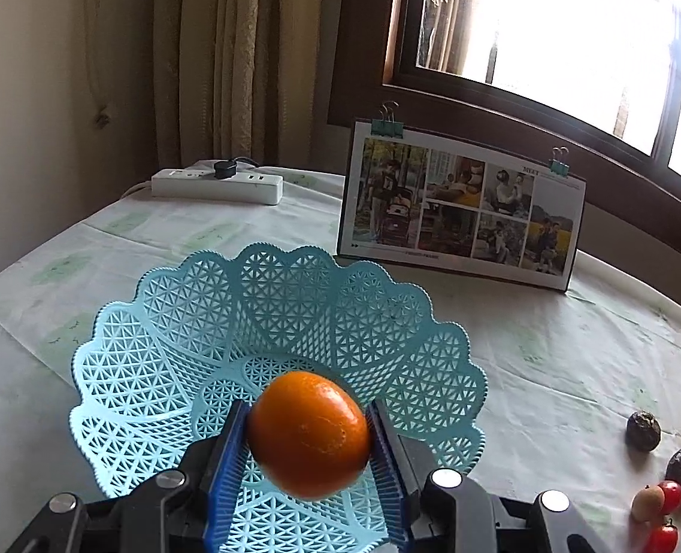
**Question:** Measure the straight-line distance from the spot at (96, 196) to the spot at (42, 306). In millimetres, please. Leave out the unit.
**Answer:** 541

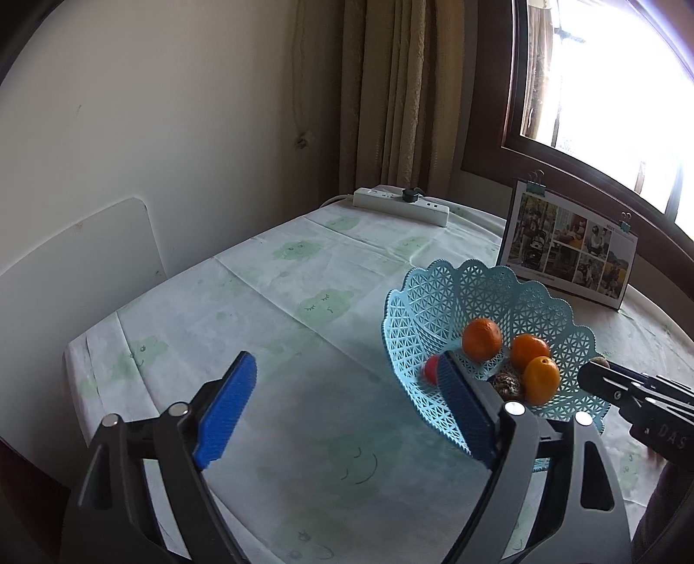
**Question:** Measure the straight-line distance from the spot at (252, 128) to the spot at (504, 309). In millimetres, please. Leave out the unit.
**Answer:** 669

